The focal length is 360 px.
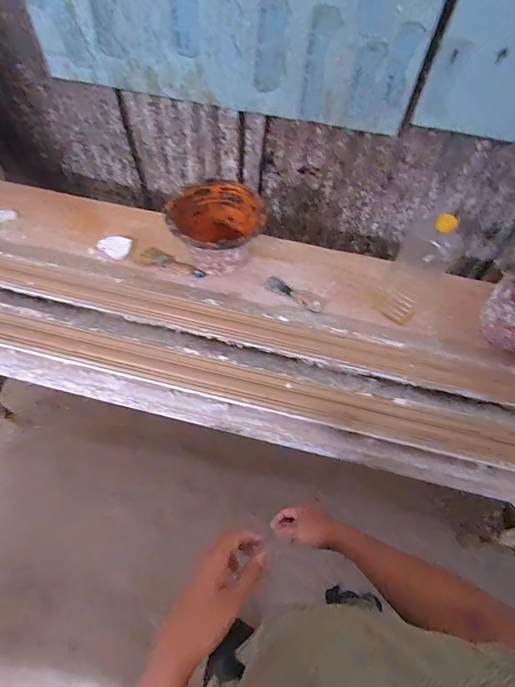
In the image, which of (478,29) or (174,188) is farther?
(174,188)

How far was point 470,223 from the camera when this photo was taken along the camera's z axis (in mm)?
1419

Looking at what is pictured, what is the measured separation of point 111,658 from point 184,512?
0.546 m

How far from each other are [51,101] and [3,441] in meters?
1.386

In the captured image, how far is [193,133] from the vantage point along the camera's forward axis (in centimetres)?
136.2

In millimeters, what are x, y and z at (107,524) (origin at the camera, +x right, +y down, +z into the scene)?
(-626, 755, 1487)

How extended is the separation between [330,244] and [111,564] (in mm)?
1629

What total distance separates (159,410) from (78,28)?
119.7 cm

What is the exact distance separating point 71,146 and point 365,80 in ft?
4.000

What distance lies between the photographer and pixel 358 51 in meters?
1.001

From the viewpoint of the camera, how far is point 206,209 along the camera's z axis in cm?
100.6

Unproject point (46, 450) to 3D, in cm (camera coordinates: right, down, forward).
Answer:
(-89.9, 45.8, 151.8)

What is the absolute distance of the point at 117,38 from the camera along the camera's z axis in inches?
43.58

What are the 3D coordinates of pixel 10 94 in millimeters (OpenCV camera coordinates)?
(-977, -983, 1408)

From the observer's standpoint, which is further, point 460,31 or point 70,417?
point 70,417

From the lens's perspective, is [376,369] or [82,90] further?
[82,90]

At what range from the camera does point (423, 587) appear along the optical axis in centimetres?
46.5

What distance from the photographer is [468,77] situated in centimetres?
100.4

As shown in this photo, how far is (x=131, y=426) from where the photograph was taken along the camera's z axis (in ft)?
5.544

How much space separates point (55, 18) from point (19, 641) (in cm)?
196.0

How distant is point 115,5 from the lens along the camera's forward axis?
3.411 ft

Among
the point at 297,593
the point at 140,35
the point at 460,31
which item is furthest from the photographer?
the point at 297,593

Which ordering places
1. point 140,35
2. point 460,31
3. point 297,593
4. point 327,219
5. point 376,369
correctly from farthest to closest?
point 327,219 > point 297,593 > point 140,35 > point 460,31 > point 376,369
